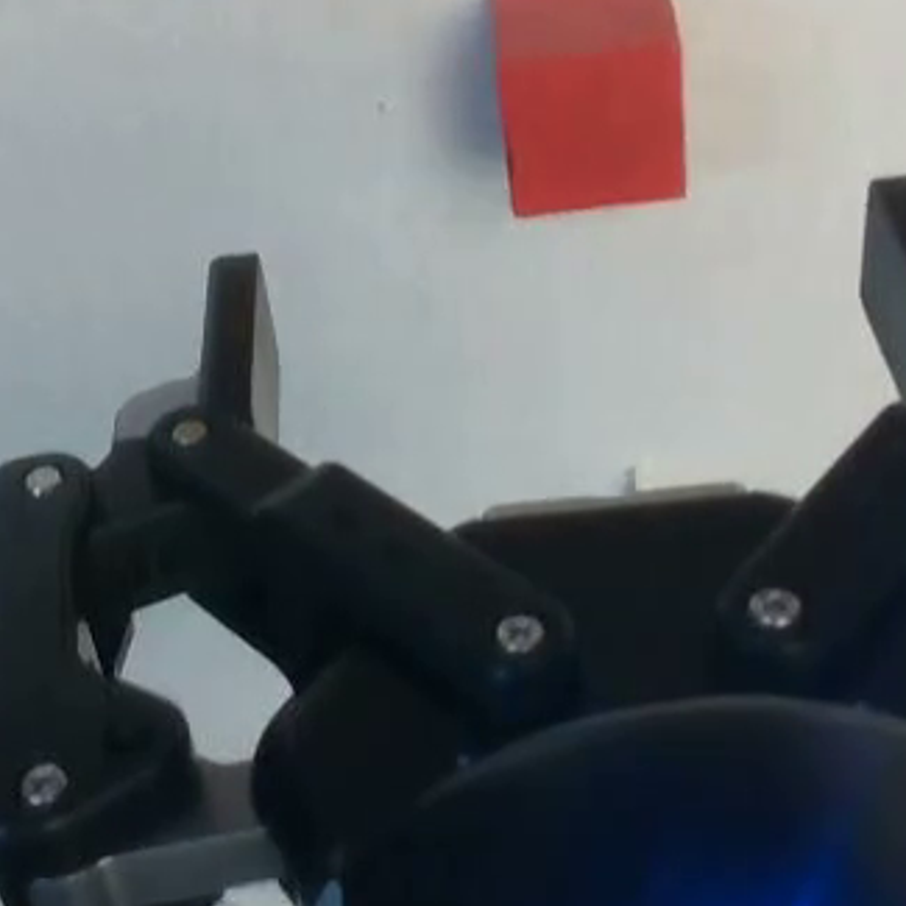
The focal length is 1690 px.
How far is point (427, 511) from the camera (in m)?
0.62
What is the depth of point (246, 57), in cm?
51.0
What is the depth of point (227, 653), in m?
0.67
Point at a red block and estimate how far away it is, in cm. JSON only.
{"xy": [586, 43], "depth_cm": 45.2}
